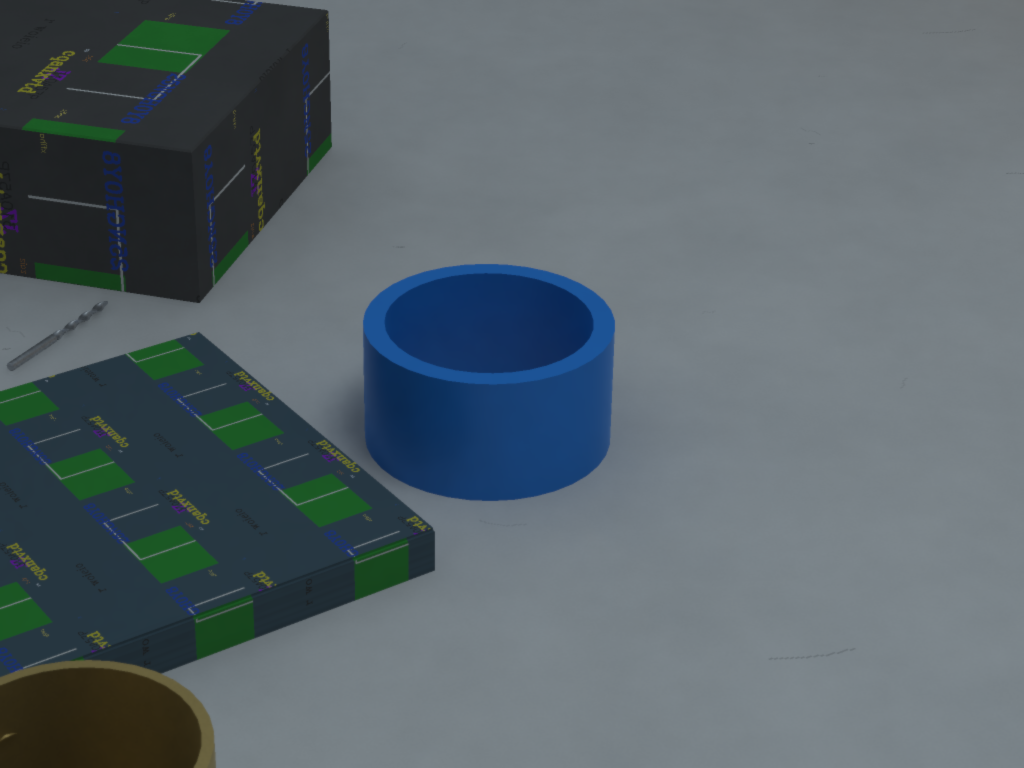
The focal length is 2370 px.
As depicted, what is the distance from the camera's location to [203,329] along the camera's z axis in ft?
3.125

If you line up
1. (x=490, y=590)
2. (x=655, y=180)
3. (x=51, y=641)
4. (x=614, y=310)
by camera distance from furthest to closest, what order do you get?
(x=655, y=180) → (x=614, y=310) → (x=490, y=590) → (x=51, y=641)

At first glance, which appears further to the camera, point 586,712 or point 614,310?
point 614,310

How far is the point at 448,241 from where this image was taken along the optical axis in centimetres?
102.4

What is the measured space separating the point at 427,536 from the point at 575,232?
0.881 feet

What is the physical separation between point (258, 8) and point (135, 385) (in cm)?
25.8

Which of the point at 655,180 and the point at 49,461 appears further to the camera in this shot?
the point at 655,180

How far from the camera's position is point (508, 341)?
0.908 metres

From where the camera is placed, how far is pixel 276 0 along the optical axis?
1.270 meters

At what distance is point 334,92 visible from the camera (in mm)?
1163

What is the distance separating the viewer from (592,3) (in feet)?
4.178

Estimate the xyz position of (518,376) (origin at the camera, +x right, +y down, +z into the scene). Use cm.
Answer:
(0.2, -0.3, 82.7)

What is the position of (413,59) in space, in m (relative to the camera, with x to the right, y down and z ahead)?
(-0.050, -0.164, 1.201)

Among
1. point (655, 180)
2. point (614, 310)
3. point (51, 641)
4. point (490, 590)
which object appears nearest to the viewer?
point (51, 641)

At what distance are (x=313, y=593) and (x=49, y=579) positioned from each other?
85mm

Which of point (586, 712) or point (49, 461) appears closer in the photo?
point (586, 712)

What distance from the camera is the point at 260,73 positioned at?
100.6 cm

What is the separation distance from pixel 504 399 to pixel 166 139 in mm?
208

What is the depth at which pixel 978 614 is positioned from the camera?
0.790 meters

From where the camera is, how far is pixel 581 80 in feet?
3.875

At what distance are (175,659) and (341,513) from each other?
0.083 m

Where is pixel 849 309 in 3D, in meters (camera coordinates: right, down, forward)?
(0.139, -0.031, 0.976)

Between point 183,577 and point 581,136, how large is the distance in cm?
41.8
